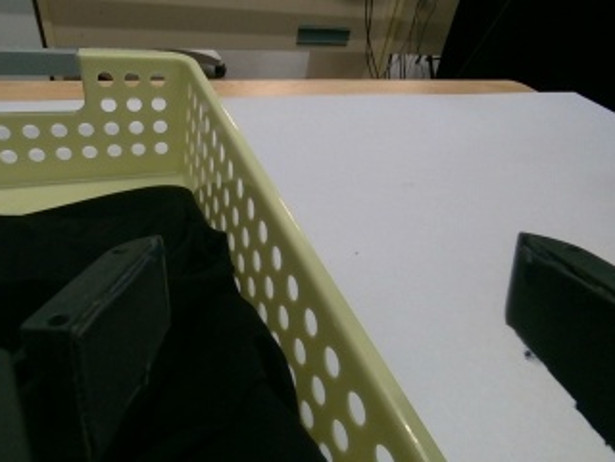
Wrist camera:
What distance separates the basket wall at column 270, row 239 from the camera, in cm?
15.8 cm
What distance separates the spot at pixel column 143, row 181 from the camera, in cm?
28.1 cm
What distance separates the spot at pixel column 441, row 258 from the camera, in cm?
28.0 cm
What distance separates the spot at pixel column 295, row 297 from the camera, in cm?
14.3 cm
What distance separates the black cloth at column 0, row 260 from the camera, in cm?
17.5 cm
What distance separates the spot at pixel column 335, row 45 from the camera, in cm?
157.4 cm
